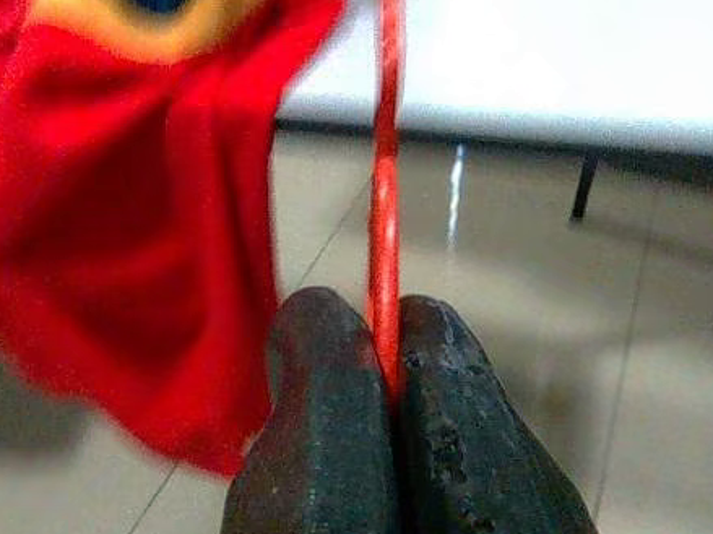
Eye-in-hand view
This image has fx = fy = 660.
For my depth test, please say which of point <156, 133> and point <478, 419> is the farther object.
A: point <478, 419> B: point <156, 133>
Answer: B: point <156, 133>
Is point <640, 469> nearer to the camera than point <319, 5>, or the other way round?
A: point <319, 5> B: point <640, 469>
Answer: A: point <319, 5>
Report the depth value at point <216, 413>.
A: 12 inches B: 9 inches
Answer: A: 12 inches
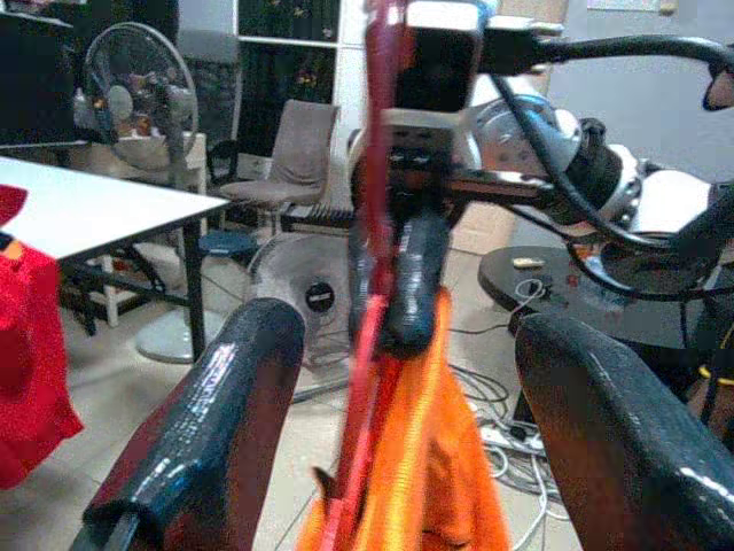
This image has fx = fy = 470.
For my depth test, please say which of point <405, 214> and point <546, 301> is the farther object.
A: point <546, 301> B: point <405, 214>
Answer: A: point <546, 301>
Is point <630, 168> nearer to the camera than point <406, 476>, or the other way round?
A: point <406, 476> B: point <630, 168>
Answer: A: point <406, 476>
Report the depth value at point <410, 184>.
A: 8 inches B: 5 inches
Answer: A: 8 inches
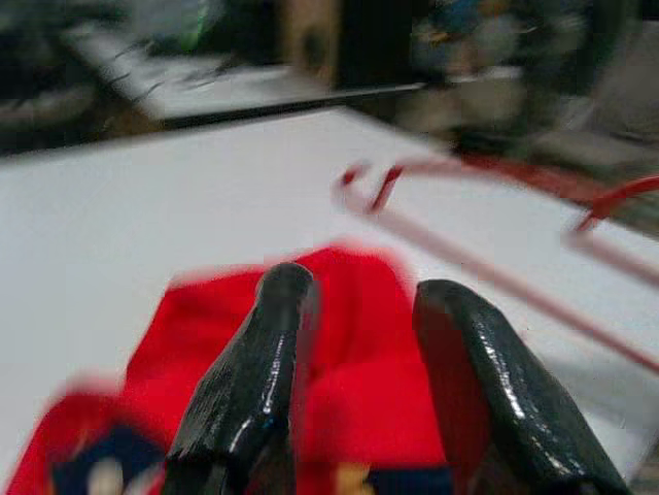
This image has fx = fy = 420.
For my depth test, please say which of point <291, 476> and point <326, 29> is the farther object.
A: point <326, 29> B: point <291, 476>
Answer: A: point <326, 29>
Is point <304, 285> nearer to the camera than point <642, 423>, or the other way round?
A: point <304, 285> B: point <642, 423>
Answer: A: point <304, 285>
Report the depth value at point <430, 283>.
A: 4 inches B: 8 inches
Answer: A: 4 inches
